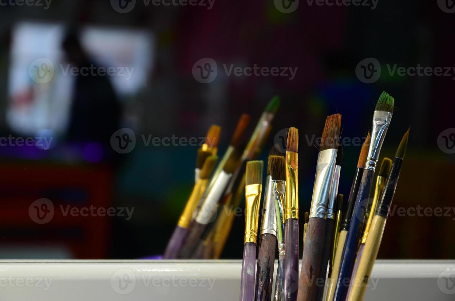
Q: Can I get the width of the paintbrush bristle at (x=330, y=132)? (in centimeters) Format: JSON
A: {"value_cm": 1.0}
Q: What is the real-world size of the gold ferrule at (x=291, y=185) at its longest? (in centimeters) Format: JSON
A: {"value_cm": 3.8}
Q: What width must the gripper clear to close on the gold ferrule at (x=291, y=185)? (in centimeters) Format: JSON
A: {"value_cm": 0.7}
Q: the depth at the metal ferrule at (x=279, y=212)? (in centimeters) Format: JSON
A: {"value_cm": 33.8}
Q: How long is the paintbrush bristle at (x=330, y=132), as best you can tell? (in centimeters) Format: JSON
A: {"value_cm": 2.2}
